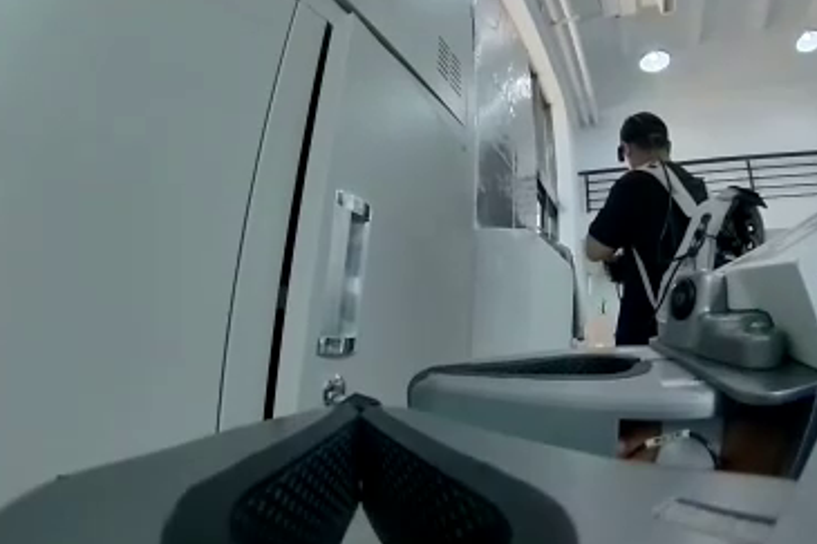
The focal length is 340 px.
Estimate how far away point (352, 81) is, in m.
0.267
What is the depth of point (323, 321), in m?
0.229
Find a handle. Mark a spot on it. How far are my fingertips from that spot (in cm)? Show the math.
Where the fingertips would meet: pixel (389, 401), depth ≈ 11.0 cm
Handle: pixel (336, 341), depth ≈ 23.9 cm
Forward = object depth - fingertip depth = 23.9 - 11.0 = 12.9 cm
Right of the fingertips ≈ -2.9 cm
Down from the fingertips ≈ 1.5 cm
Straight-line distance = √(forward² + right² + down²) = √(12.9² + (-2.9)² + 1.5²) = 13.3 cm
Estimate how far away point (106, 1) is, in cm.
12.4
